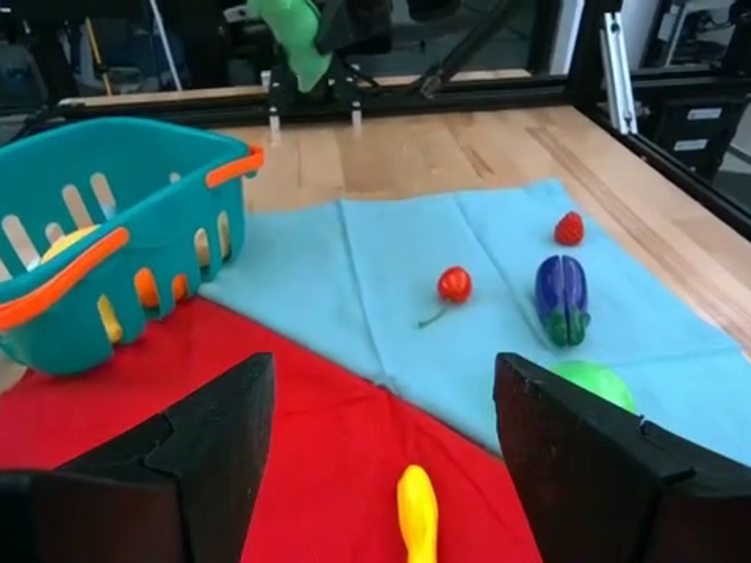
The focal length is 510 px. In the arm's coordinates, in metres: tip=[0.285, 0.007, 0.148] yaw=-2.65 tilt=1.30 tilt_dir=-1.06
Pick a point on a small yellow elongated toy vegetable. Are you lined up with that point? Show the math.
Small yellow elongated toy vegetable: pixel (416, 493)
Spot straight below the gripper: below the picture
Error right in the picture ≈ 0.019 m
Error up in the picture ≈ 0.056 m
Picture right, in the arm's axes = (cos(yaw), sin(yaw)) = (cos(-2.65), sin(-2.65)) = (-0.882, -0.472)
Picture up, in the arm's axes = (-sin(yaw), cos(yaw)) = (0.472, -0.882)
Move = error right × picture right + error up × picture up = 0.019 × (-0.882, -0.472) + 0.056 × (0.472, -0.882) = (0.010, -0.058) m
Target = tip + move = (0.285, 0.007) + (0.010, -0.058) = (0.295, -0.051) m
Distance to move = √(0.010² + (-0.058)²) = 0.059 m
Lined up (within 0.02 m)? 0.059 ≥ 0.02, so no
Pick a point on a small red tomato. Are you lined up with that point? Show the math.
Small red tomato: pixel (454, 286)
Spot straight below the gripper: below the picture
Error right in the picture ≈ 0.062 m
Error up in the picture ≈ 0.212 m
Picture right, in the arm's axes = (cos(yaw), sin(yaw)) = (cos(-2.65), sin(-2.65)) = (-0.882, -0.472)
Picture up, in the arm's axes = (-sin(yaw), cos(yaw)) = (0.472, -0.882)
Move = error right × picture right + error up × picture up = 0.062 × (-0.882, -0.472) + 0.212 × (0.472, -0.882) = (0.045, -0.216) m
Target = tip + move = (0.285, 0.007) + (0.045, -0.216) = (0.330, -0.209) m
Distance to move = √(0.045² + (-0.216)²) = 0.221 m
Lined up (within 0.02 m)? 0.221 ≥ 0.02, so no
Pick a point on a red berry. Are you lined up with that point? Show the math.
Red berry: pixel (570, 232)
Spot straight below the gripper: below the picture
Error right in the picture ≈ 0.169 m
Error up in the picture ≈ 0.282 m
Picture right, in the arm's axes = (cos(yaw), sin(yaw)) = (cos(-2.65), sin(-2.65)) = (-0.882, -0.472)
Picture up, in the arm's axes = (-sin(yaw), cos(yaw)) = (0.472, -0.882)
Move = error right × picture right + error up × picture up = 0.169 × (-0.882, -0.472) + 0.282 × (0.472, -0.882) = (-0.016, -0.328) m
Target = tip + move = (0.285, 0.007) + (-0.016, -0.328) = (0.269, -0.321) m
Distance to move = √((-0.016)² + (-0.328)²) = 0.328 m
Lined up (within 0.02 m)? 0.328 ≥ 0.02, so no
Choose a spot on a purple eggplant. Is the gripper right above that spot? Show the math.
Purple eggplant: pixel (562, 290)
Spot straight below the gripper: below the picture
Error right in the picture ≈ 0.129 m
Error up in the picture ≈ 0.192 m
Picture right, in the arm's axes = (cos(yaw), sin(yaw)) = (cos(-2.65), sin(-2.65)) = (-0.882, -0.472)
Picture up, in the arm's axes = (-sin(yaw), cos(yaw)) = (0.472, -0.882)
Move = error right × picture right + error up × picture up = 0.129 × (-0.882, -0.472) + 0.192 × (0.472, -0.882) = (-0.023, -0.230) m
Target = tip + move = (0.285, 0.007) + (-0.023, -0.230) = (0.262, -0.223) m
Distance to move = √((-0.023)² + (-0.230)²) = 0.231 m
Lined up (within 0.02 m)? 0.231 ≥ 0.02, so no
